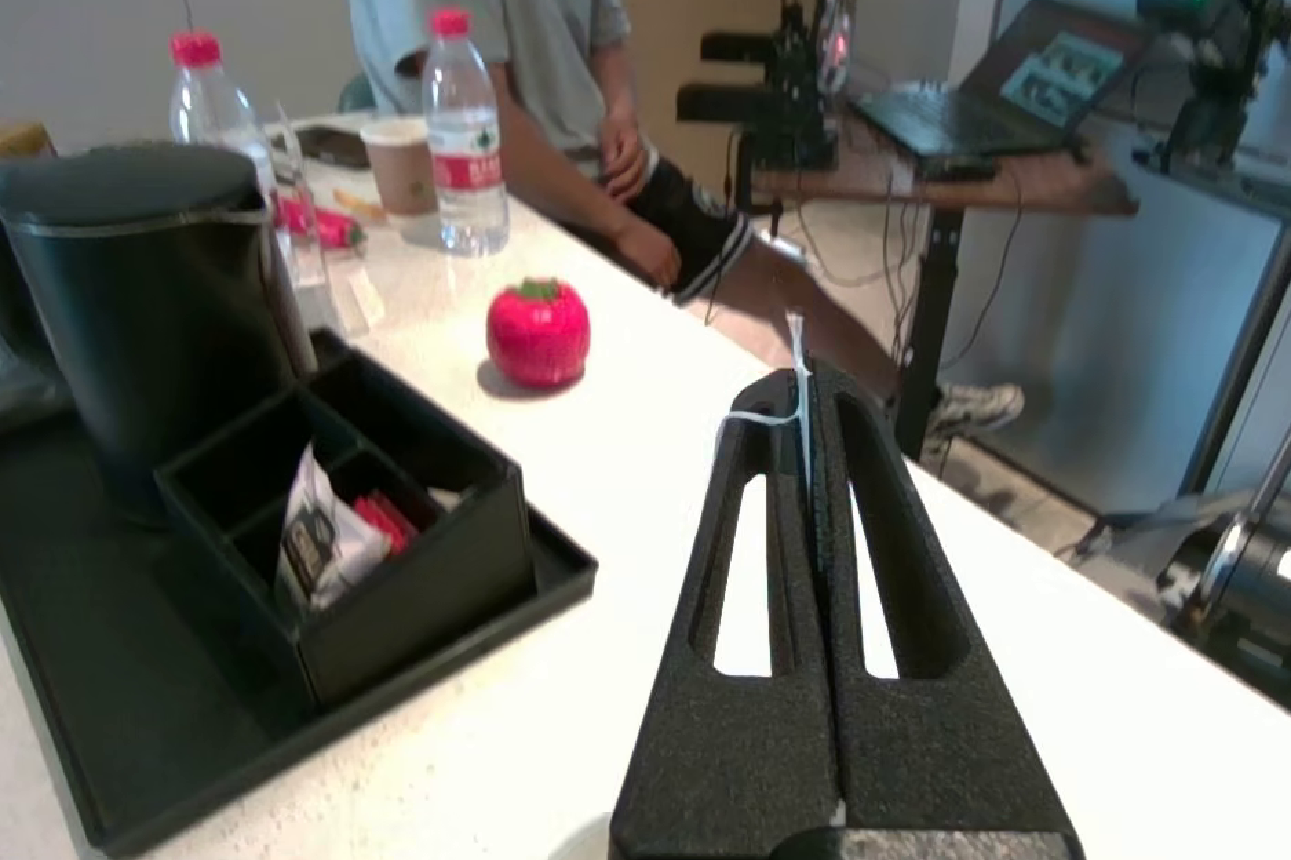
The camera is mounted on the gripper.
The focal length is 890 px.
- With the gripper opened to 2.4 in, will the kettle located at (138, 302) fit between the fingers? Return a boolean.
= False
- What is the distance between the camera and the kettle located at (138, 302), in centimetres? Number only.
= 43.3
